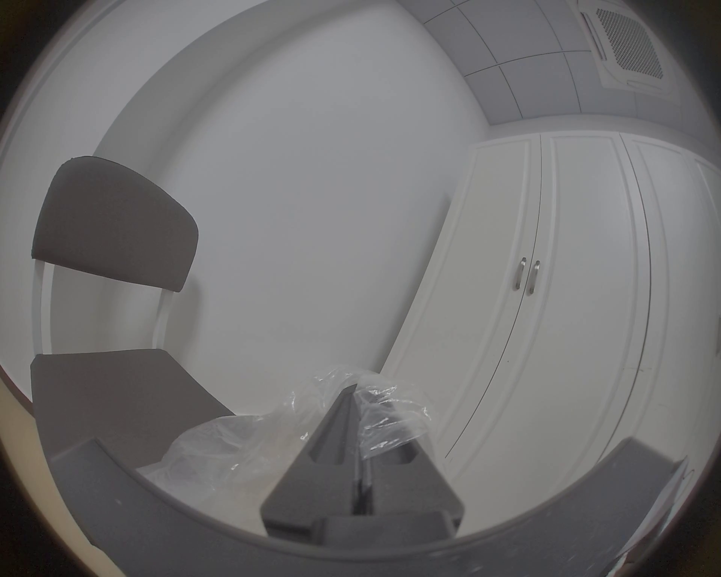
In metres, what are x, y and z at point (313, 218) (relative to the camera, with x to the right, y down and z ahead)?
(-0.175, -0.268, 0.696)

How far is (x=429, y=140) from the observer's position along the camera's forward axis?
953 mm

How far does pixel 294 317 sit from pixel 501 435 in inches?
31.32

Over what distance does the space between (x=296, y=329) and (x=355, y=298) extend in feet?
0.977

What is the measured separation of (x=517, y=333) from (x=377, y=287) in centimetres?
62.3

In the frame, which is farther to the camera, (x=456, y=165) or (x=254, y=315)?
(x=456, y=165)

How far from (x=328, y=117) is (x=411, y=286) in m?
0.925

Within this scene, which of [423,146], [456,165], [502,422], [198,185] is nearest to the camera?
[502,422]

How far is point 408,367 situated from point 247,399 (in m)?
0.676

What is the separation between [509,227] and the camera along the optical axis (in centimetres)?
57.6

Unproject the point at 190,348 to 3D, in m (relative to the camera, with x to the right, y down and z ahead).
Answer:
(-0.586, 0.205, 0.520)

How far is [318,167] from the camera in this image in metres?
0.663

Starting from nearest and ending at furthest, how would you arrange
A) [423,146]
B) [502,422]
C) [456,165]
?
1. [502,422]
2. [423,146]
3. [456,165]

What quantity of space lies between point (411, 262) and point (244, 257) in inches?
31.98

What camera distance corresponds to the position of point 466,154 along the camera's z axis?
1179 mm

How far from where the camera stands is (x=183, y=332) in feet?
1.645

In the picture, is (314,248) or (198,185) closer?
(198,185)

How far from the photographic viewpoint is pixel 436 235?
1117 millimetres

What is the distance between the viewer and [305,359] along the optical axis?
793 mm

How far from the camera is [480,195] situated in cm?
70.4

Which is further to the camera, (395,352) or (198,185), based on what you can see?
(395,352)

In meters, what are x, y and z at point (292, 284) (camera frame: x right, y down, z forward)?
(-0.252, -0.018, 0.702)

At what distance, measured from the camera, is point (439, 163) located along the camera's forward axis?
103.6 cm
